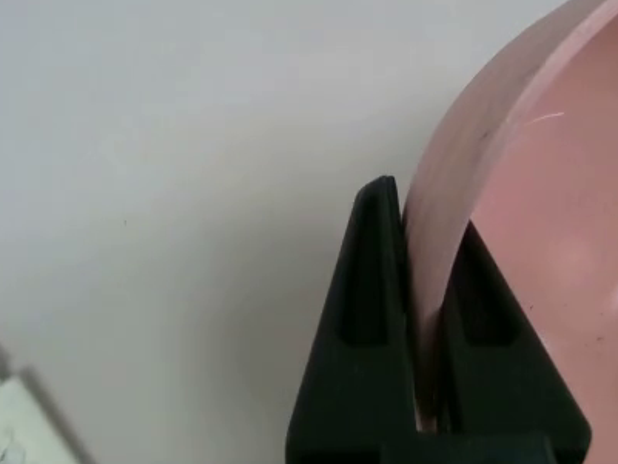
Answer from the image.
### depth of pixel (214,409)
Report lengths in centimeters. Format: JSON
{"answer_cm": 21}

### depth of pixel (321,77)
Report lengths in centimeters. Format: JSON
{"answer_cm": 29}

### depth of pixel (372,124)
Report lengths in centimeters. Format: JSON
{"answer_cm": 28}

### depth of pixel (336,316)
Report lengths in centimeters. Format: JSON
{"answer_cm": 8}

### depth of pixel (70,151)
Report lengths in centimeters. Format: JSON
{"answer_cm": 24}

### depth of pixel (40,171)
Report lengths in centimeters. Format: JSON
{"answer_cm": 23}

